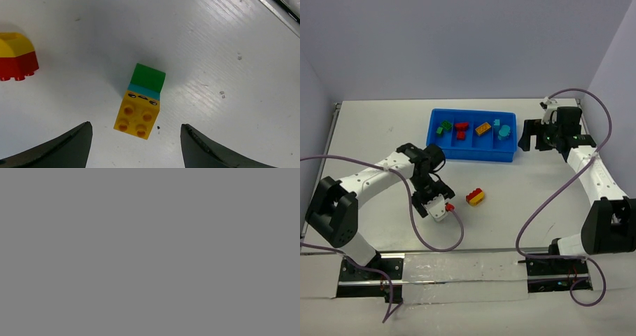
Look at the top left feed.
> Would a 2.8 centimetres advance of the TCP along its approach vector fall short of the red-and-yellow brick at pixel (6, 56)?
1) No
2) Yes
2) Yes
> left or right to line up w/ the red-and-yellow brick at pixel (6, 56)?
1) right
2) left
2) left
